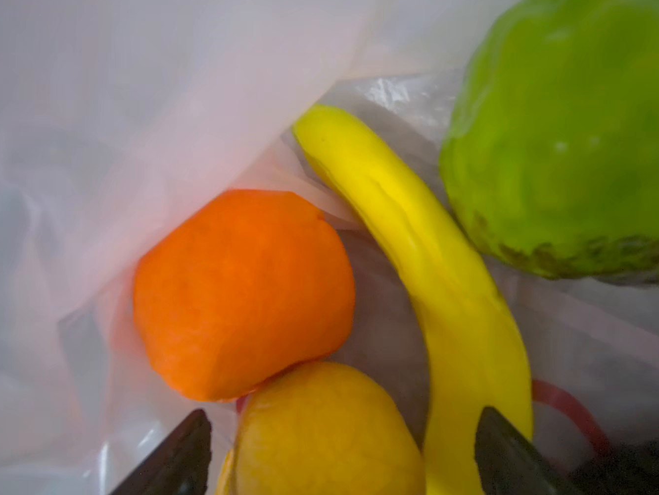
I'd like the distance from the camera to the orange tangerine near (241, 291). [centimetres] About 9.6 centimetres.
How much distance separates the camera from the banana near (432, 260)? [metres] About 0.107 metres.
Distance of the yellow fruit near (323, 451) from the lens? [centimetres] About 8.7 centimetres.
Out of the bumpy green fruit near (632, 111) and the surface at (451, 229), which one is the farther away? The surface at (451, 229).
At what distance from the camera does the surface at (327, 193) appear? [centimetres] About 14.1 centimetres.
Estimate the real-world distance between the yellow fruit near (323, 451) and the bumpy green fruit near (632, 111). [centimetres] About 9.8 centimetres.
